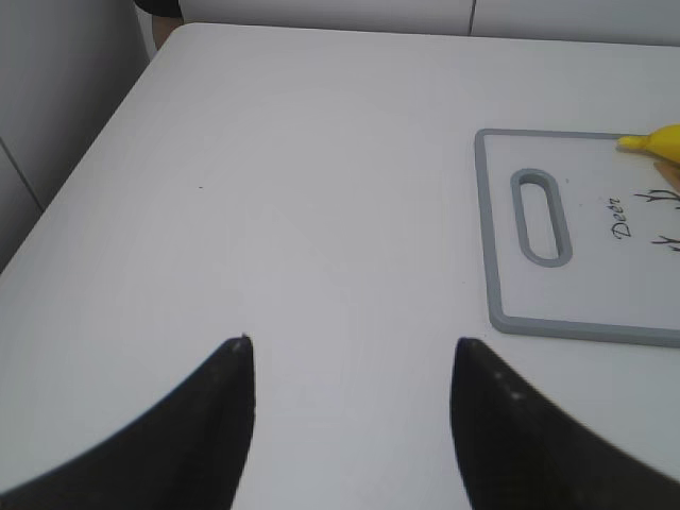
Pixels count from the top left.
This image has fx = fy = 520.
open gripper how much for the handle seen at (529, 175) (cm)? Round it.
4 centimetres
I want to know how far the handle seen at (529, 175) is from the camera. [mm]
480 millimetres
